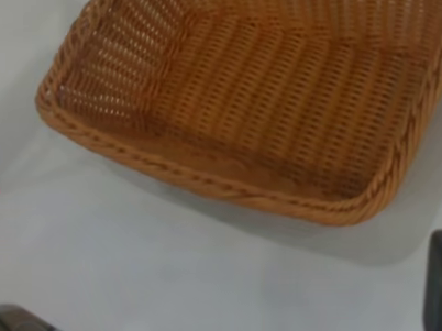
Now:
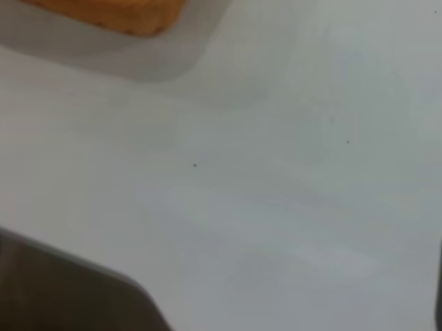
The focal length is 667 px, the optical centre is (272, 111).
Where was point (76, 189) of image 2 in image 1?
out of view
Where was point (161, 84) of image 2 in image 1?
[388, 267]
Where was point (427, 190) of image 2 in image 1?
out of view
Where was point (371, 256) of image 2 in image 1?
out of view
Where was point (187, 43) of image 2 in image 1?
[414, 214]
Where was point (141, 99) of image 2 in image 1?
[368, 287]
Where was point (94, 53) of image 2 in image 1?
[318, 231]
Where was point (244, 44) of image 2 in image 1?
out of view
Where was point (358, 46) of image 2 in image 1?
out of view
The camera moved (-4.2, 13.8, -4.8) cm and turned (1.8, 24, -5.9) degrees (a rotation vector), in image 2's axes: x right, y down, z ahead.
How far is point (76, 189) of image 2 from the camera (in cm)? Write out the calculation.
Same point in image 1: out of view, so can't triangulate
Depth by eye: about 44.4 cm
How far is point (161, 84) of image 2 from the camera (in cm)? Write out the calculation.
Same point in image 1: (388, 267)
Lens distortion: small
With the camera's turn undone = (388, 267) rotated by (-1.8, -24, 5.9) degrees = (86, 290)
Disparity in y = 290 - 84 = 206 px
Pixels from centre = 290 - 111 = 179 px
Depth = (focal length * move down - pixels from centre * move ahead) / disparity = (667 * 13.8 - 179 * (-4.8)) / 206 = (9204.6 - (-859.2)) / 206 = 10063.8 / 206 = 48.9 cm
